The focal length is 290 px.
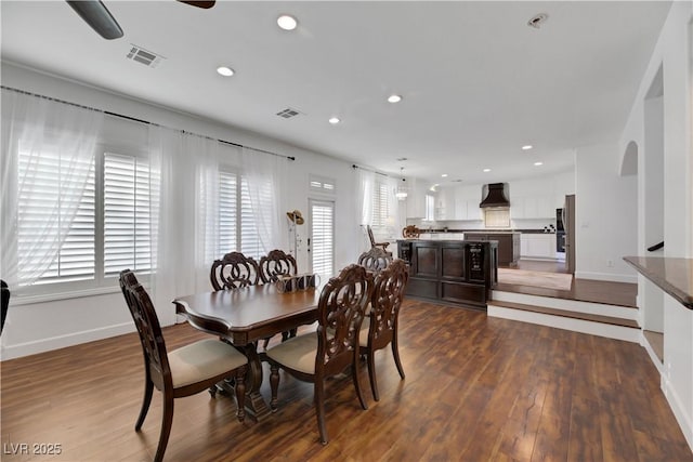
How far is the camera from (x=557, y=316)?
386 centimetres

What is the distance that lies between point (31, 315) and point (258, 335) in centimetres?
293

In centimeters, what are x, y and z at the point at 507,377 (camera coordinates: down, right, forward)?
(129, 142, 258)

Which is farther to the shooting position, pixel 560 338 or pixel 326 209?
pixel 326 209

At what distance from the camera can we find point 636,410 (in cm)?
209

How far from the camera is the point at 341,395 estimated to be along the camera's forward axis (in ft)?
7.49

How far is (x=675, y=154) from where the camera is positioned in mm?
2076

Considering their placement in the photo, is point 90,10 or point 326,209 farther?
point 326,209

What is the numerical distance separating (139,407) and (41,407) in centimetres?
70

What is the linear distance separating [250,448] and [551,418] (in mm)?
2003

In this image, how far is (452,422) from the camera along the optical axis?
6.47ft

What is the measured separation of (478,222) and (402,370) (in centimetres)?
942

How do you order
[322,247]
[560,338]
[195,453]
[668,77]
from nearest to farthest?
[195,453] < [668,77] < [560,338] < [322,247]

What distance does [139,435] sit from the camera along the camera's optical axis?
185 centimetres

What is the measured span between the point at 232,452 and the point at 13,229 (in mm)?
3057

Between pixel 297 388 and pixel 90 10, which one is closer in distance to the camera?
pixel 90 10

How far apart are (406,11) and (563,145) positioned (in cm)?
511

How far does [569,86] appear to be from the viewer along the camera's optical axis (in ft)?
10.7

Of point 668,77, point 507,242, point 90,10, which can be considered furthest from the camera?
point 507,242

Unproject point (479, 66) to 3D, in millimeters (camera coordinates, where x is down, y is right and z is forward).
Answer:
(-1606, 1294, 2854)

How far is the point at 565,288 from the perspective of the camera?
190 inches

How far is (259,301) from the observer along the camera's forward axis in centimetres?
230

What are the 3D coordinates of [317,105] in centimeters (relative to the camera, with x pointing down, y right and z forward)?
(-162, -37, 378)
